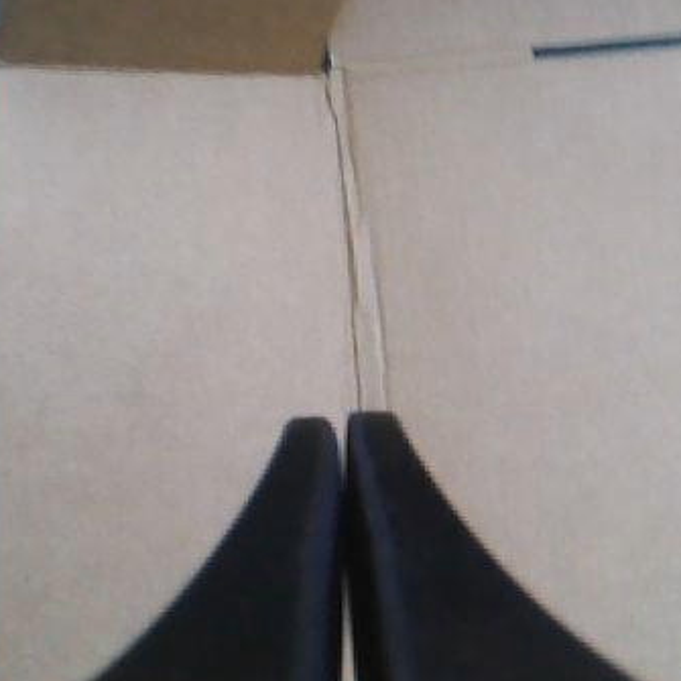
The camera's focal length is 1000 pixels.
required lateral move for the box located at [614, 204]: Right.
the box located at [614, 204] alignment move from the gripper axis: Right: 8.5 cm and down: 2.8 cm.
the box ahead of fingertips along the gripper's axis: 18.1 cm.
